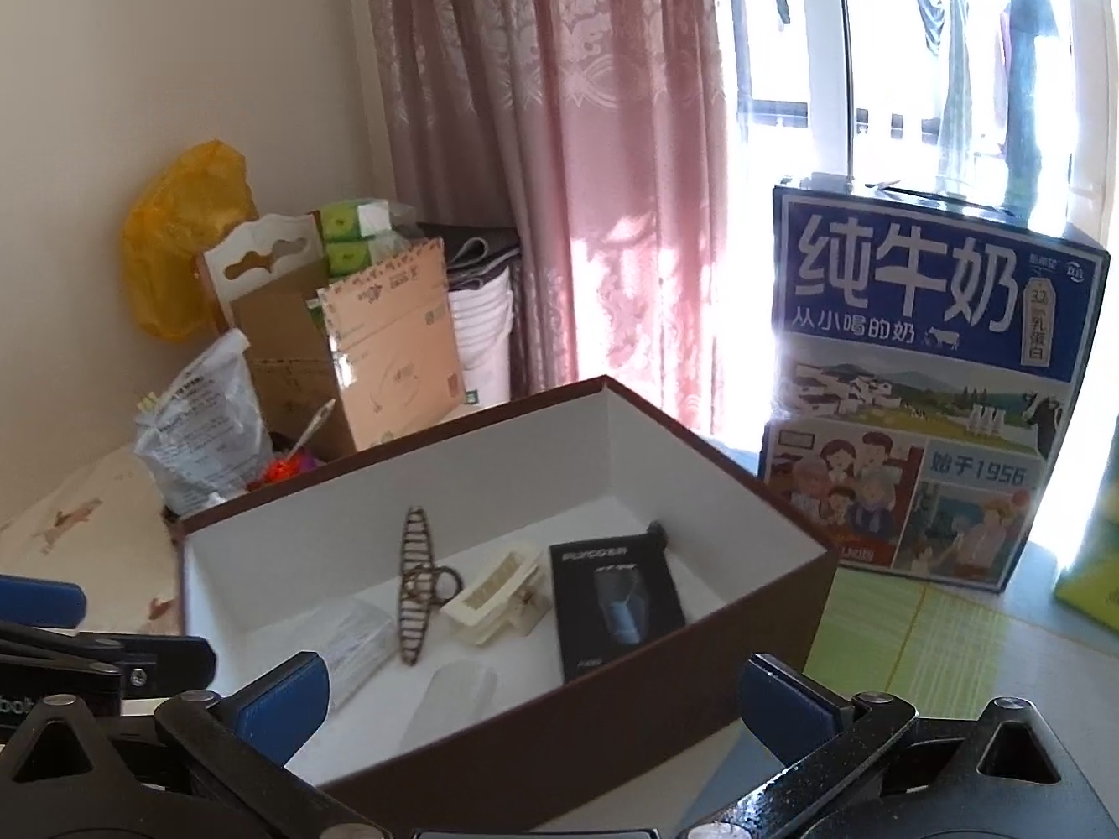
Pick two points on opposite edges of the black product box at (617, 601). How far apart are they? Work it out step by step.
True span ≈ 7.7 cm
Edges: (556, 614), (675, 589)
Span in pixels = sqrt((675 - 556)^2 + (614 - 589)^2) = 122 px
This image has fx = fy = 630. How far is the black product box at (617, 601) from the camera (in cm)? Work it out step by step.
Distance = focal length * true span / span in pixels = 630 * 7.7 / 122 = 39.8 cm
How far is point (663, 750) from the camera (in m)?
0.325
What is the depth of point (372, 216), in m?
1.266
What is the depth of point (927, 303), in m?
0.310
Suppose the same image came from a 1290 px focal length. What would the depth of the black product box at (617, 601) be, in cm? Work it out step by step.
Distance = focal length * true span / span in pixels = 1290 * 7.7 / 122 = 81.4 cm
